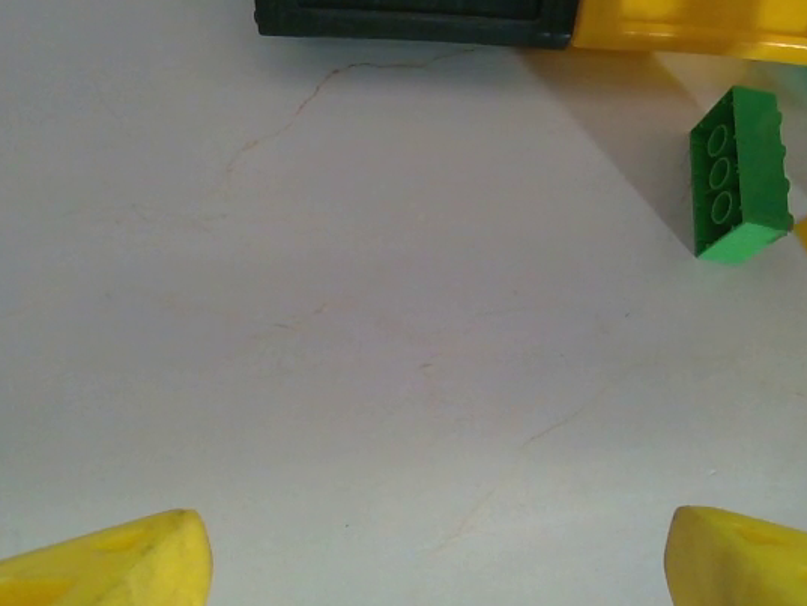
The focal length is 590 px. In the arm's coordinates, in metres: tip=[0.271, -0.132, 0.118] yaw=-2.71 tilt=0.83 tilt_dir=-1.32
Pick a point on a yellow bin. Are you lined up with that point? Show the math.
Yellow bin: pixel (713, 17)
Where the gripper would land if it went straight down: (376, 541)
Error right in the picture ≈ 0.125 m
Error up in the picture ≈ 0.196 m
Picture right, in the arm's axes = (cos(yaw), sin(yaw)) = (cos(-2.71), sin(-2.71)) = (-0.908, -0.418)
Picture up, in the arm's axes = (-sin(yaw), cos(yaw)) = (0.418, -0.908)
Move = error right × picture right + error up × picture up = 0.125 × (-0.908, -0.418) + 0.196 × (0.418, -0.908) = (-0.032, -0.230) m
New position = tip + move = (0.271, -0.132) + (-0.032, -0.230) = (0.239, -0.362) m
Distance to move = √((-0.032)² + (-0.230)²) = 0.232 m
Lined up (within 0.02 m)? 0.232 ≥ 0.02, so no
